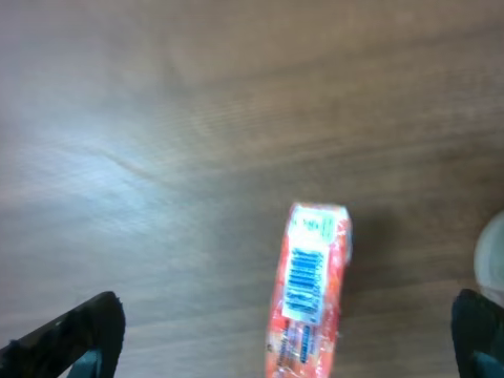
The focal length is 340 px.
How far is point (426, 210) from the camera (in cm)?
18.6
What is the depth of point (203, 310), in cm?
19.3
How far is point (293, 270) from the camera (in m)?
0.137
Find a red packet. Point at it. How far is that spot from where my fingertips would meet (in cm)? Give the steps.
Where the fingertips would meet: pixel (286, 310), depth ≈ 9.5 cm
Red packet: pixel (315, 256), depth ≈ 13.6 cm
Forward = object depth − fingertip depth = 13.6 − 9.5 = 4.1 cm
Right of the fingertips ≈ 1.1 cm
Down from the fingertips ≈ -0.7 cm
Straight-line distance = √(forward² + right² + down²) = √(4.1² + 1.1² + (-0.7)²) = 4.3 cm
